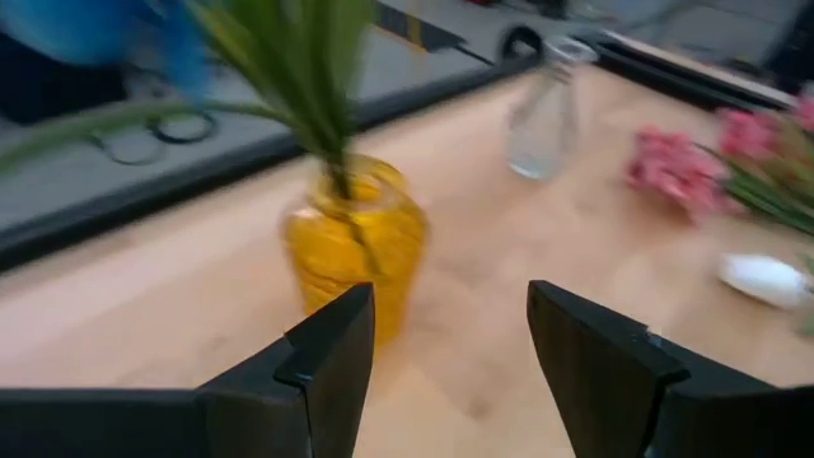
In the gripper's forward direction, the gap from the tips to the yellow vase @ 335,262 measures 7 centimetres.
